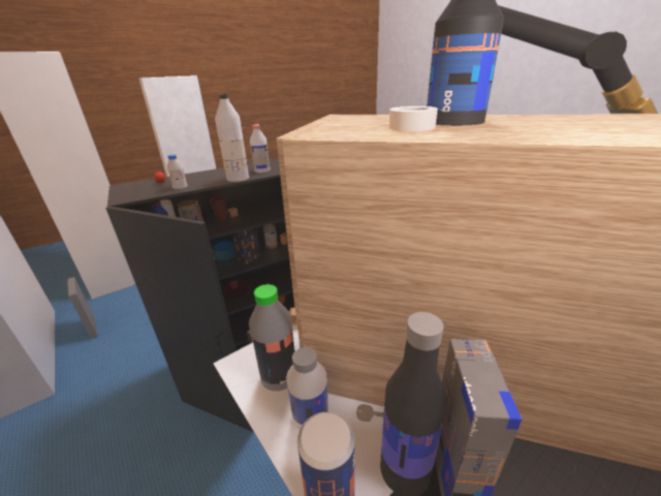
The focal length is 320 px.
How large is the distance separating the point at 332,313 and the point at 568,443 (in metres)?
0.334

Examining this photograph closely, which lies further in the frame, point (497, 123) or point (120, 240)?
point (120, 240)

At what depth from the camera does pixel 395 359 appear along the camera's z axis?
0.414 metres

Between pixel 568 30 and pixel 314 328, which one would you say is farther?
pixel 568 30

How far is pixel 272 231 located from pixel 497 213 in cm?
135.1

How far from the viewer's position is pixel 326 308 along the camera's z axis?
406mm

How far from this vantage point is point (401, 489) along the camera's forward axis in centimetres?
36.1

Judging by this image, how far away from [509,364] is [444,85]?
1.042 ft

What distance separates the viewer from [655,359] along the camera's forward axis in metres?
0.317

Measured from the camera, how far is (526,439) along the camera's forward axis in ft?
1.367

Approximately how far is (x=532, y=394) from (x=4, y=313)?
1949mm

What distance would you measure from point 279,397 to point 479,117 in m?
0.458

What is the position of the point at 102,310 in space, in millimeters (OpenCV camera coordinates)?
(-1544, 424, 2188)

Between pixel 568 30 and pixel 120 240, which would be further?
pixel 120 240

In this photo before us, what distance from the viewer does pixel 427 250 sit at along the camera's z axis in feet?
1.084

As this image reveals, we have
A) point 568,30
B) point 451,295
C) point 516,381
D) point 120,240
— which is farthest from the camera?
point 120,240

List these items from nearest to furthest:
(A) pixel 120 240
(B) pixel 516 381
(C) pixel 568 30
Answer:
(B) pixel 516 381
(C) pixel 568 30
(A) pixel 120 240

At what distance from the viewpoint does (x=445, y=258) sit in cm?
32.9

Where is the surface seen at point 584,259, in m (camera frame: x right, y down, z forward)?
(0.229, 0.011, 0.292)

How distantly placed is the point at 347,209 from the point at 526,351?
0.824ft

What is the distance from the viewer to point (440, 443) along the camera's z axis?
37.3 cm

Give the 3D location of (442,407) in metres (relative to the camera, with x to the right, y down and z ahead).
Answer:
(0.106, 0.151, 0.306)

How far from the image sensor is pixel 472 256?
1.050ft
